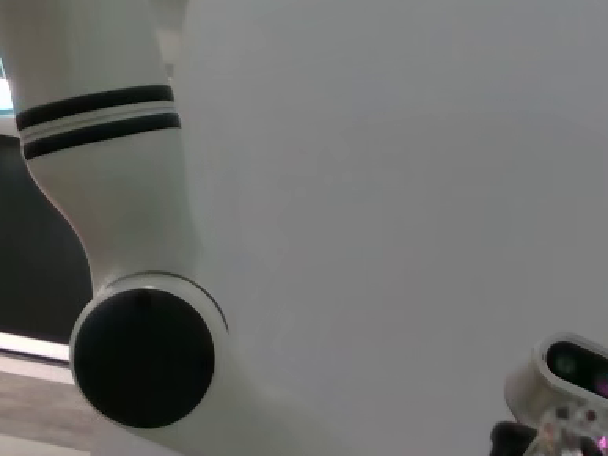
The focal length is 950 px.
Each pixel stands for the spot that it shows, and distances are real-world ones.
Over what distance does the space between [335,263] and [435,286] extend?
69 mm

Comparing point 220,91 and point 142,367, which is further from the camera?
point 220,91

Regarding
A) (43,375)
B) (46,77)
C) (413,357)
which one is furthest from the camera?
(43,375)

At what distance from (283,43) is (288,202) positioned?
4.35 inches

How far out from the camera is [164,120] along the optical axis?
415 millimetres

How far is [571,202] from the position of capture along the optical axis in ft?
2.088

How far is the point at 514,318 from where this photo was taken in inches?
24.83

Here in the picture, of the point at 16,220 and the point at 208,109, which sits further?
the point at 16,220

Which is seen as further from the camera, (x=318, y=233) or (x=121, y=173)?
(x=318, y=233)

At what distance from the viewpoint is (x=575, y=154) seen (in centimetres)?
64.0

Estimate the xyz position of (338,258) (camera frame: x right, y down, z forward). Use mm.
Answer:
(23, 21, 637)

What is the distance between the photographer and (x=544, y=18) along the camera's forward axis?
0.652 meters

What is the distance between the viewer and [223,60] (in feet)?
2.150

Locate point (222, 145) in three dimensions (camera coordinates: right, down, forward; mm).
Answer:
(-55, -56, 648)

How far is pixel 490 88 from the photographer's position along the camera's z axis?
0.647 meters

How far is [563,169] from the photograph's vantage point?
63.9 cm

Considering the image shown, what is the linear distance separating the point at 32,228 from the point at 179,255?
3692mm

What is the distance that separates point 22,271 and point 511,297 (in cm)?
353.9

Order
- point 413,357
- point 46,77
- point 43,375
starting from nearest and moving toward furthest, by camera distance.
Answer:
point 46,77
point 413,357
point 43,375

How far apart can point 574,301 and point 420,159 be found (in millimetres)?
141

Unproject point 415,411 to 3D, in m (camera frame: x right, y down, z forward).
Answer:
(0.074, 0.121, 0.628)

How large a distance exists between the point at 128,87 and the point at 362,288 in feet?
0.901

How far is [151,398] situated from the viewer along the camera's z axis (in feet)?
1.302
